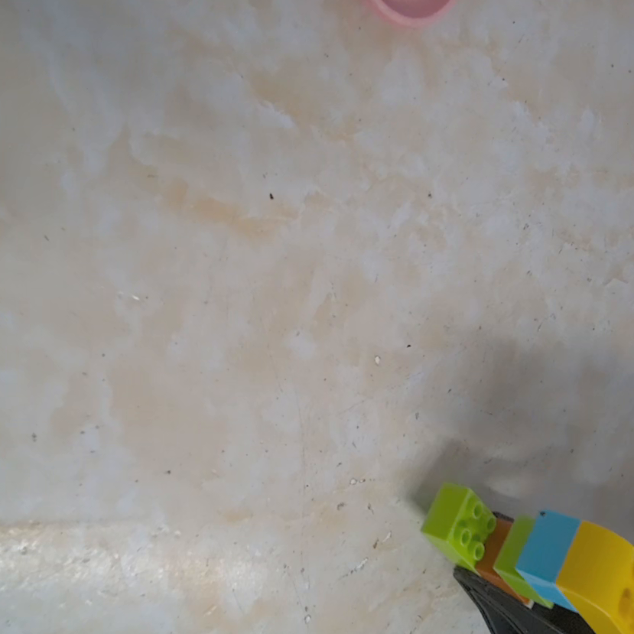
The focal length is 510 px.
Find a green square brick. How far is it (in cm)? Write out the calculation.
Location: (461, 521)
Endpoints: (444, 554), (476, 495)
Apparent size = √((476 − 444)² + (554 − 495)²) = 67 px
Real size ≈ 3.6 cm
Depth = focal length × real size / apparent size = 510 × 3.6 / 67 = 27.4 cm
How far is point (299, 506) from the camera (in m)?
0.270
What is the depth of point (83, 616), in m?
0.230
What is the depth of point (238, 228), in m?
0.219
